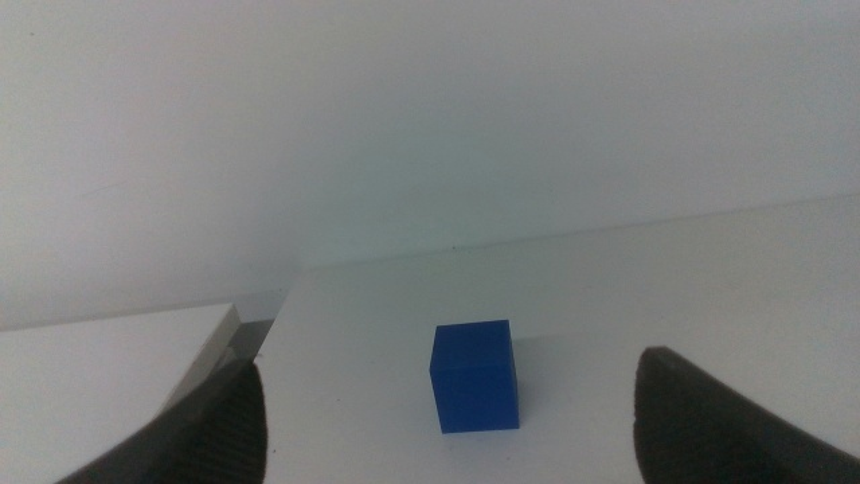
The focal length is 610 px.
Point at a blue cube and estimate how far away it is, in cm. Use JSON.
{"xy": [473, 377], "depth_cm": 37.2}
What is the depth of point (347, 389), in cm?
45.9
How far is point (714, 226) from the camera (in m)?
0.596
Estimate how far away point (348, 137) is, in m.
0.600
